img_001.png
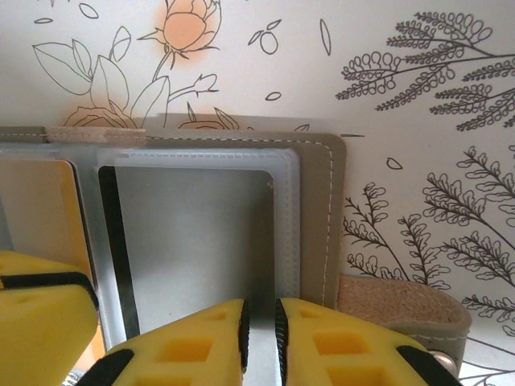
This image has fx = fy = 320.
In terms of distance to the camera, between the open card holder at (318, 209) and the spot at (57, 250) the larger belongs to the spot at (57, 250).
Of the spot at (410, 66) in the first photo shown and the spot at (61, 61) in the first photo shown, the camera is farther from the spot at (61, 61) in the first photo shown.
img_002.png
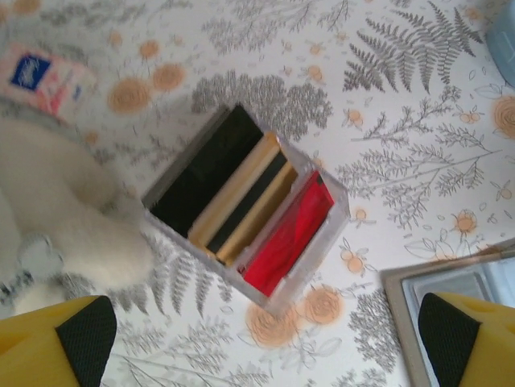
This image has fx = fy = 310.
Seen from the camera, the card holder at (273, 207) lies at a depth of 0.230 m.
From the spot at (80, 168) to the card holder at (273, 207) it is 0.151 m.
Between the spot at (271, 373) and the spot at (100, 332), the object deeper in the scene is the spot at (271, 373).
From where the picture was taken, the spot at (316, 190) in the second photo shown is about 0.227 m away.
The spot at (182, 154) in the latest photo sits 0.202 m from the camera.
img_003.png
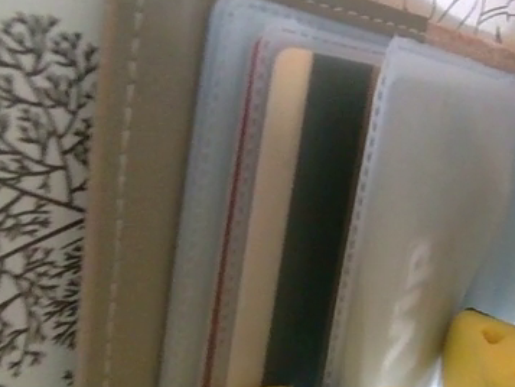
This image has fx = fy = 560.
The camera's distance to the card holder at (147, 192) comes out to 0.081 m.
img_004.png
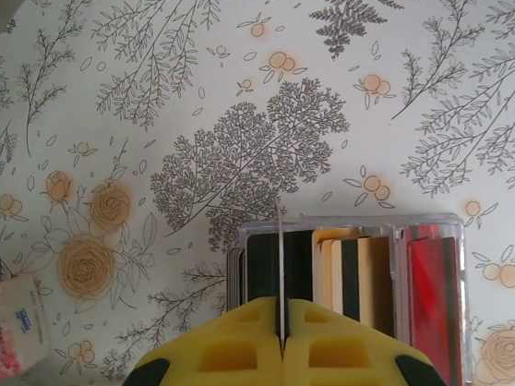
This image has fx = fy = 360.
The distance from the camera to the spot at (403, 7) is 0.214 m.
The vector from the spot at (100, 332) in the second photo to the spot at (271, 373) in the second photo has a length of 0.185 m.
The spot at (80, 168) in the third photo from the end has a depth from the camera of 0.239 m.
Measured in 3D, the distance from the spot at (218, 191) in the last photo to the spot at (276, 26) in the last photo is 0.111 m.
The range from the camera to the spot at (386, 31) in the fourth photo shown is 0.215 m.
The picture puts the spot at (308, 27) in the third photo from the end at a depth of 0.318 m.
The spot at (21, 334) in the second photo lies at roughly 0.069 m from the camera.
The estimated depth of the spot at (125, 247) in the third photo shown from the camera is 0.082 m.
